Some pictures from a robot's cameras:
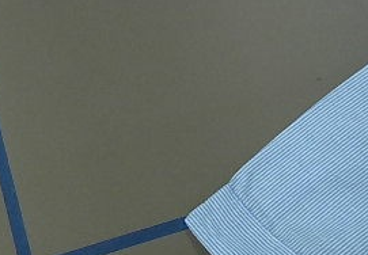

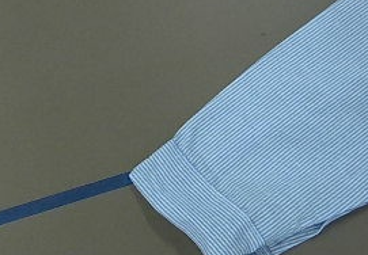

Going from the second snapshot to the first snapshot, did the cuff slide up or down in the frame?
down
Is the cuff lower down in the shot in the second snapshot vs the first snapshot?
no
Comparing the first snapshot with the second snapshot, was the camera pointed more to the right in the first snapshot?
no
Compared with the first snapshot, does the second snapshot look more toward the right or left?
right
